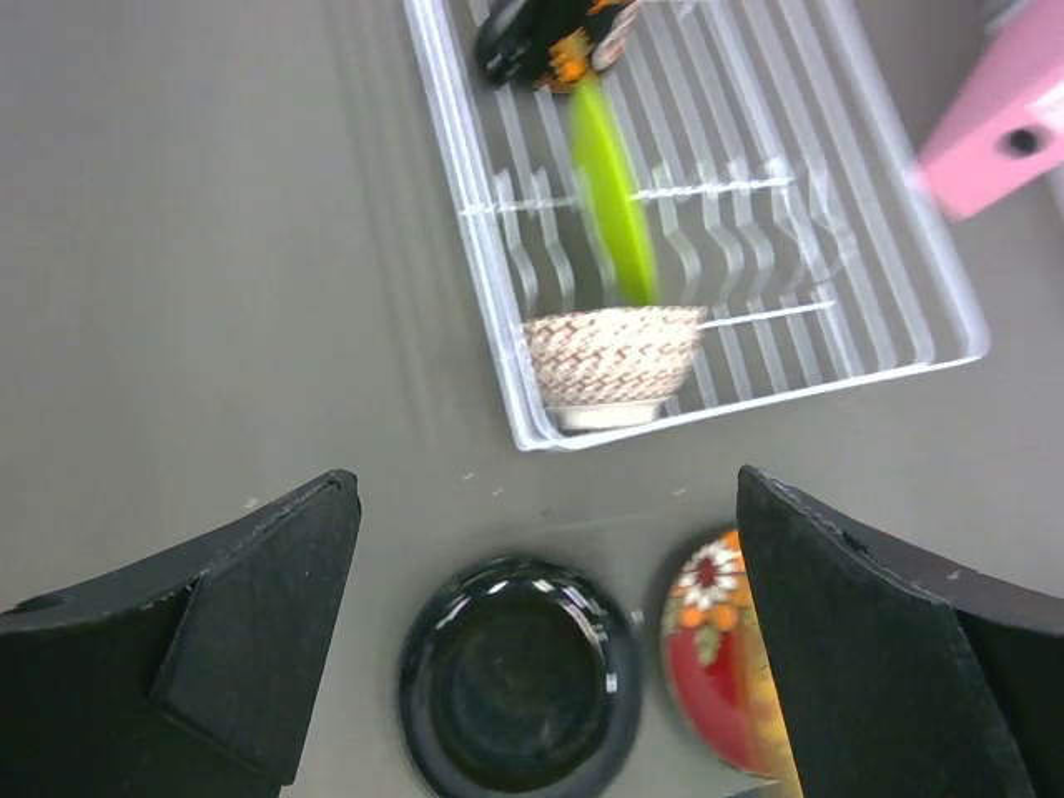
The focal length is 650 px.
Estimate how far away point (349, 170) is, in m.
0.45
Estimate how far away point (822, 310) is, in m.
0.53
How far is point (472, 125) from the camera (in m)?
0.49
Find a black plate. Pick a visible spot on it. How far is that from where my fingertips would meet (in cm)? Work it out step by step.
Where the fingertips would meet: pixel (544, 484), depth ≈ 14.9 cm
Black plate: pixel (519, 679), depth ≈ 38.6 cm
Forward = object depth − fingertip depth = 38.6 − 14.9 = 23.7 cm
Right of the fingertips ≈ -1.3 cm
Down from the fingertips ≈ 14.7 cm
Straight-line distance = √(forward² + right² + down²) = √(23.7² + (-1.3)² + 14.7²) = 27.9 cm
